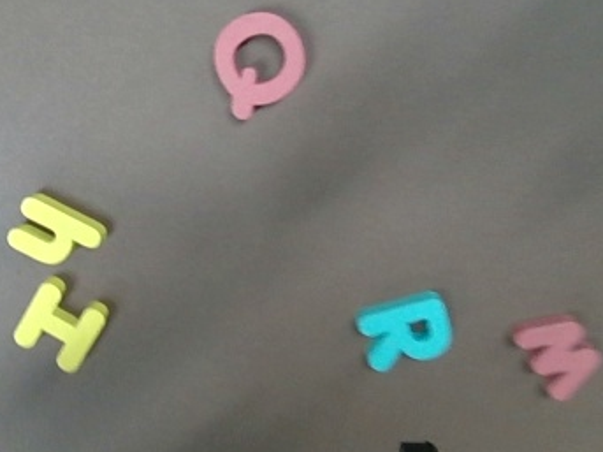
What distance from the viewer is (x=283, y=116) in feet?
0.84

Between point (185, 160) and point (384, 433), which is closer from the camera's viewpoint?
point (185, 160)

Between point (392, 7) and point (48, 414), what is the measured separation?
0.22 meters

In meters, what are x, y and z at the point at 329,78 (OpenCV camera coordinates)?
(0.010, -0.055, 0.253)

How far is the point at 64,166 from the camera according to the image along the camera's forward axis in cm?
25.9

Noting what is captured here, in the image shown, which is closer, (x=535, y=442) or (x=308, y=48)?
(x=308, y=48)

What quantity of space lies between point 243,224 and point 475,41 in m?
0.11

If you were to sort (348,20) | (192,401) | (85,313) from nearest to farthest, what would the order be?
(348,20)
(85,313)
(192,401)

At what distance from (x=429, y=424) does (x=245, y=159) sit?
13.9 centimetres

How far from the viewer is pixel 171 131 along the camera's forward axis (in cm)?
25.6

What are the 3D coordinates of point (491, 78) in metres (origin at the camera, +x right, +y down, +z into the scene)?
(0.069, -0.054, 0.254)

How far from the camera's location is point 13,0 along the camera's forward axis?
0.788 feet

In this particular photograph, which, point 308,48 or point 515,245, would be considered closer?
point 308,48

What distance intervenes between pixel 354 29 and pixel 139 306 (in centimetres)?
13.9

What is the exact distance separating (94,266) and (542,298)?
0.18 metres

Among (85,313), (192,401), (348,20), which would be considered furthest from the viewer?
(192,401)

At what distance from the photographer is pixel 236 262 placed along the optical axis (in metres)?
0.27

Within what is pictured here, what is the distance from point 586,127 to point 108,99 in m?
0.18

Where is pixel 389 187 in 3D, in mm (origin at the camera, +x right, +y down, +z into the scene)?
(33, -15, 266)

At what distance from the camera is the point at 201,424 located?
0.29 meters

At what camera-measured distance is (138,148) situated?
25.8cm

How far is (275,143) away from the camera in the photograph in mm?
259

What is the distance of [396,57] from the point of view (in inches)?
9.88
